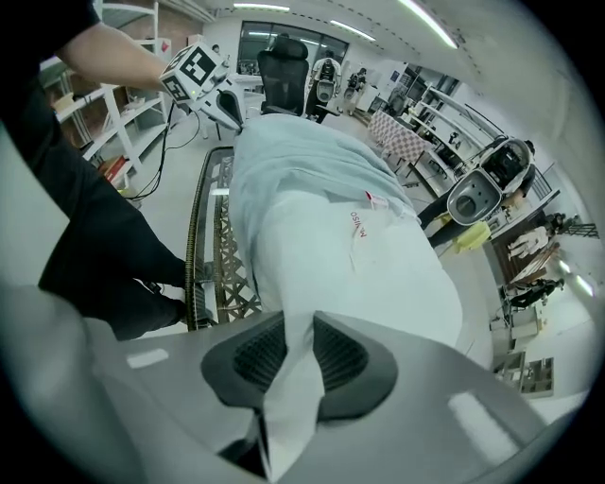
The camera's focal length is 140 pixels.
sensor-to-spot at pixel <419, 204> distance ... 190 cm
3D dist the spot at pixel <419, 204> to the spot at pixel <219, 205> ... 271 cm
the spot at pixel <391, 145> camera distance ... 164 cm
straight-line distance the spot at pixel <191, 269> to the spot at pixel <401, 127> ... 256 cm
